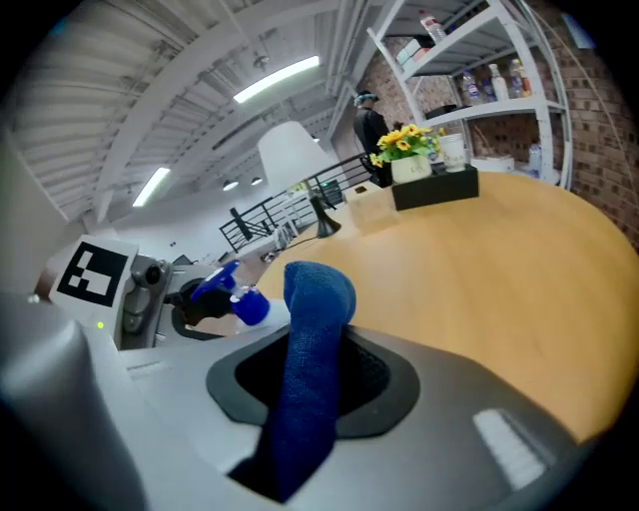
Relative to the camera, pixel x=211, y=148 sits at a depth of 2625 mm.
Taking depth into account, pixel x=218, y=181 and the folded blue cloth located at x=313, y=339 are 5736 mm apart.
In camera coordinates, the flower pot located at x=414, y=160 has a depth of 361 mm.
